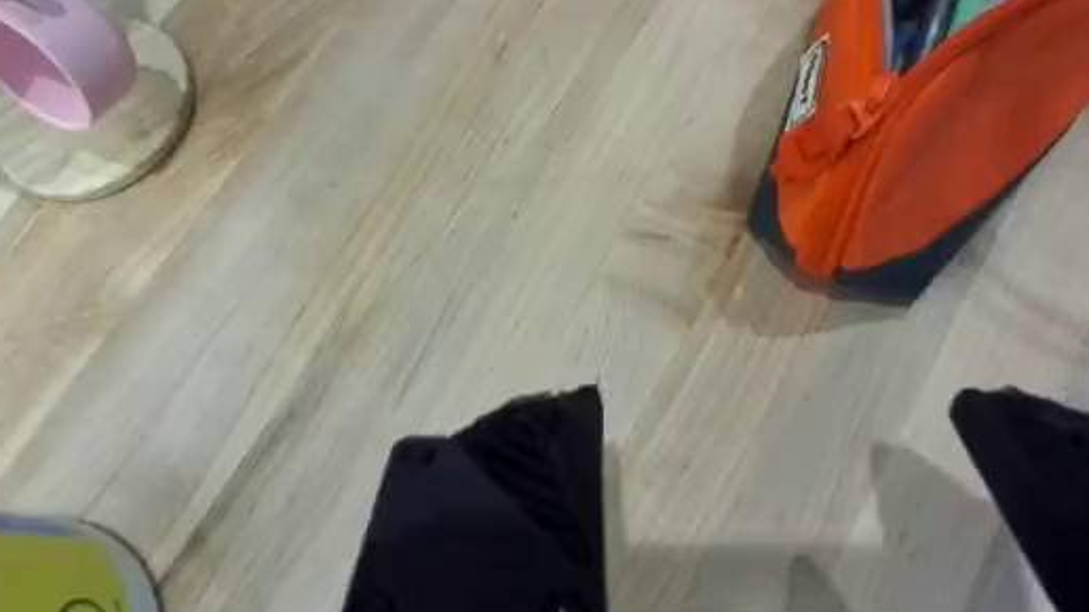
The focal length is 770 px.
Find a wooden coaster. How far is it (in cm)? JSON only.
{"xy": [74, 165], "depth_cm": 36.5}
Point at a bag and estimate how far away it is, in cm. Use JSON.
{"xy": [910, 148], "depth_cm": 25.1}
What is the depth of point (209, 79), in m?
0.382
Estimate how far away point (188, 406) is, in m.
0.331
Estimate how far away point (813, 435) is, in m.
0.299
